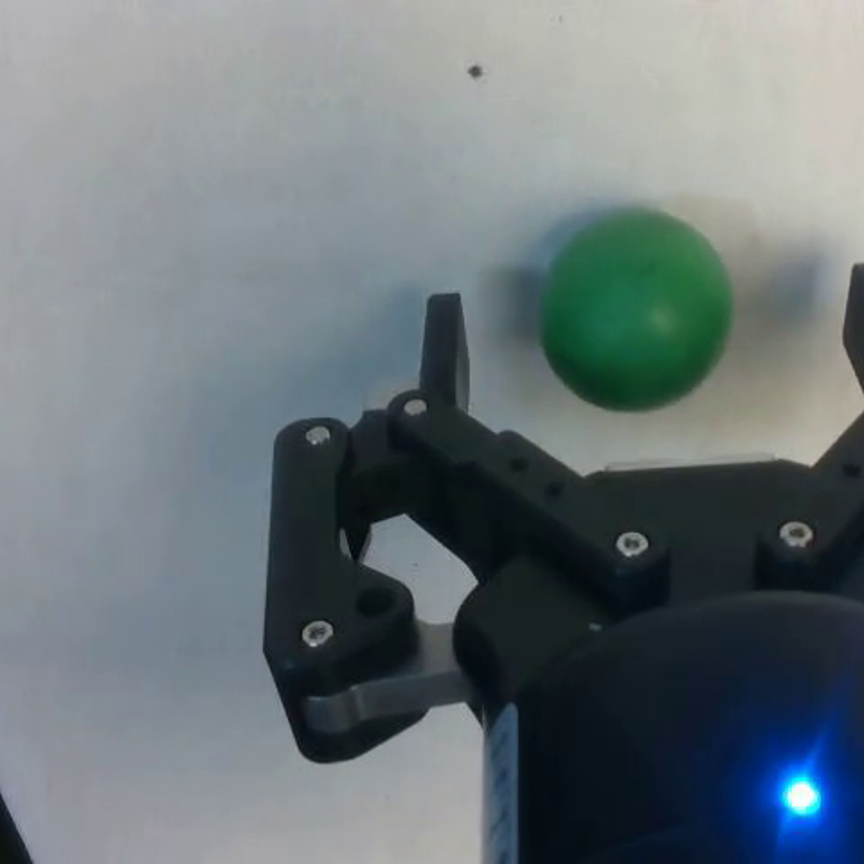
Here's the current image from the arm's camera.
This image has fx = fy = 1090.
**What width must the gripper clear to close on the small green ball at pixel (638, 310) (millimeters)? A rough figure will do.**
44

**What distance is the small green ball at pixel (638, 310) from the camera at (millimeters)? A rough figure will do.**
225

